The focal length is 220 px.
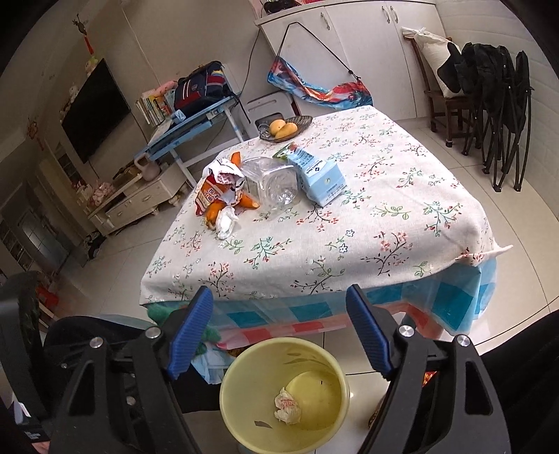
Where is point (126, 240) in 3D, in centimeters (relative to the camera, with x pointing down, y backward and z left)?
(6.0, -175.3, 152.8)

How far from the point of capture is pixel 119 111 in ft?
4.371

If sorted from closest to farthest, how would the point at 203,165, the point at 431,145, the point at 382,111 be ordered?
the point at 431,145 < the point at 382,111 < the point at 203,165

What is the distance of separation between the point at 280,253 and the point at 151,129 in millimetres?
2017

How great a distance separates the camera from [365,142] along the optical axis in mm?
349

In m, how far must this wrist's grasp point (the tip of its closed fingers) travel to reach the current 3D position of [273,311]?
0.190

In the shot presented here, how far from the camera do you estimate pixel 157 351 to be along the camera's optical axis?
0.205ft

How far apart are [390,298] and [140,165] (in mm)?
1874

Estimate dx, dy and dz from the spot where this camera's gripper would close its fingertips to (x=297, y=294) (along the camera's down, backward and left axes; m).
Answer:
(0.032, -0.110, -0.020)

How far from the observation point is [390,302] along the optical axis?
0.287m

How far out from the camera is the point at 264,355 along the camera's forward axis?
35.9 centimetres

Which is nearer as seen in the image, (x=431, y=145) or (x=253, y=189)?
(x=253, y=189)

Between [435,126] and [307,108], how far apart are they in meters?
0.882

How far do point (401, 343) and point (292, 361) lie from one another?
417mm

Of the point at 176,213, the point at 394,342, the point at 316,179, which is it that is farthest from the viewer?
the point at 176,213

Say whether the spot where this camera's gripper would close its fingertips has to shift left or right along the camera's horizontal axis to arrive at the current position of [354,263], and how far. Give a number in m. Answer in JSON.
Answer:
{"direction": "right", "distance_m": 0.074}

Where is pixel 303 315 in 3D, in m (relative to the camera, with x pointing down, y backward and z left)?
(0.123, -0.310, -0.037)

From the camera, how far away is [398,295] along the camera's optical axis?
0.892ft

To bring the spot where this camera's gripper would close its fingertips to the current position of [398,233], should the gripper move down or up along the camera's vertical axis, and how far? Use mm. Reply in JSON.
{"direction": "up", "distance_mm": 38}

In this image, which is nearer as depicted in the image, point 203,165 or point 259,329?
point 259,329

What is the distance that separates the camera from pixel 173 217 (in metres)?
1.563

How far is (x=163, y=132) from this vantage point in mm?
1127

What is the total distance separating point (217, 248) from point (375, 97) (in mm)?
1366

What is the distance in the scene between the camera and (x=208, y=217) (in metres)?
0.322

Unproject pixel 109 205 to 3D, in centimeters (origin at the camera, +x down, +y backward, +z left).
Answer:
(-32.7, -184.7, 192.3)

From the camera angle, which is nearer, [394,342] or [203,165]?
[394,342]

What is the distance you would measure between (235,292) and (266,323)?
126 mm
